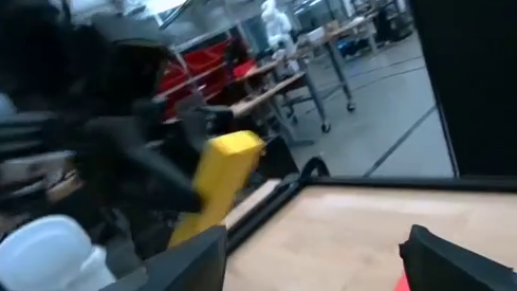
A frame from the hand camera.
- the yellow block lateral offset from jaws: left by 1.9 inches
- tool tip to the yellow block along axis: 3.3 inches
